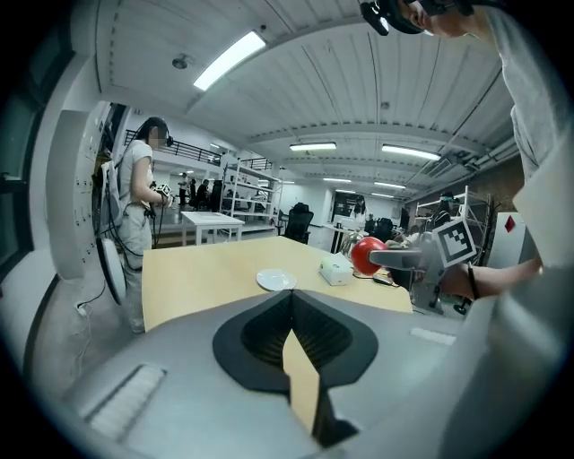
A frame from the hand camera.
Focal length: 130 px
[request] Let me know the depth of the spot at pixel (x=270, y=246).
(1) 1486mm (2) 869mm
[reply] 2
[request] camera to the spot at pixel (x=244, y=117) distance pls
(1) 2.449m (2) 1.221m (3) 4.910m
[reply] 1
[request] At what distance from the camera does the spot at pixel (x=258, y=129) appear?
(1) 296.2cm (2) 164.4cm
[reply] 1
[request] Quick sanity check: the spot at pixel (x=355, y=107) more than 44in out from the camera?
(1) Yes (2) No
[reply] 1
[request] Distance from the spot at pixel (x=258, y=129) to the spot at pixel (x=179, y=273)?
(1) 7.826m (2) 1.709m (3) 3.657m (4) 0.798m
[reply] 3
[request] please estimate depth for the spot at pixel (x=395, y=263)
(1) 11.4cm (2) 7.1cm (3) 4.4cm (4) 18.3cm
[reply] 4
